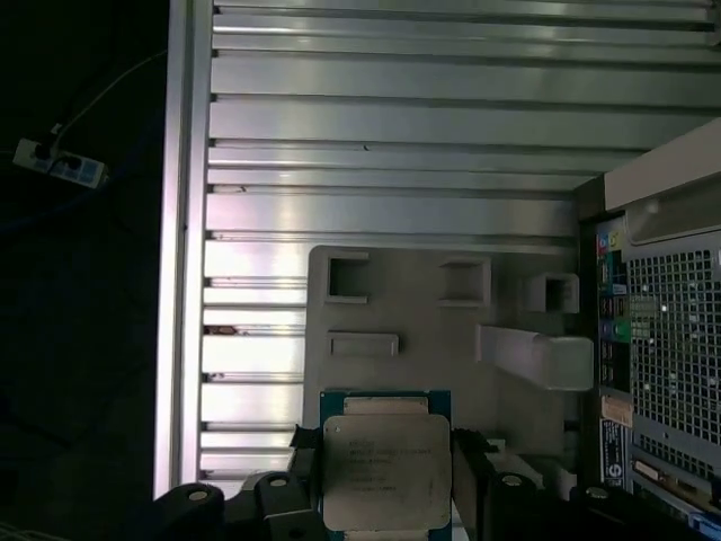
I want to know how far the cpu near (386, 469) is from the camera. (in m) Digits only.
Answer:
0.147
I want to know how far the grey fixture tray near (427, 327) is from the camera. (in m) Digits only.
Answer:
0.371
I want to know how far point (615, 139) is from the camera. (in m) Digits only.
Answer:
0.390
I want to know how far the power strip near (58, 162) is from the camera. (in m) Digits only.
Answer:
1.163
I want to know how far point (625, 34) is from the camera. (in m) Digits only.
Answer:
0.398
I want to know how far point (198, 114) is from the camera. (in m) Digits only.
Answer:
0.380
